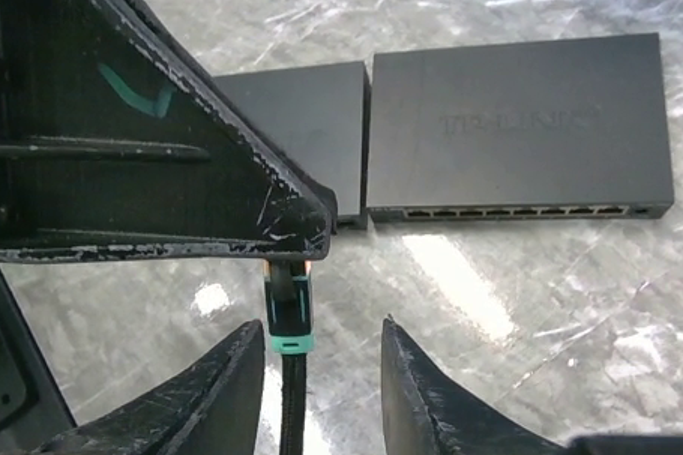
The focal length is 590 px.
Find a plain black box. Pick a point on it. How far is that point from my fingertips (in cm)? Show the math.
Where the fingertips would meet: pixel (318, 337), depth ≈ 14.9 cm
Plain black box: pixel (533, 128), depth ≈ 32.0 cm
Ahead = object depth − fingertip depth = 32.0 − 14.9 = 17.1 cm
Right of the fingertips ≈ 11.0 cm
Down from the fingertips ≈ -9.2 cm
Straight-line distance = √(ahead² + right² + down²) = √(17.1² + 11.0² + (-9.2)²) = 22.3 cm
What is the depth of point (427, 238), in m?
0.344
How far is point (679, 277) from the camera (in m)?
0.308
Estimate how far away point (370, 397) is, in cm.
32.7
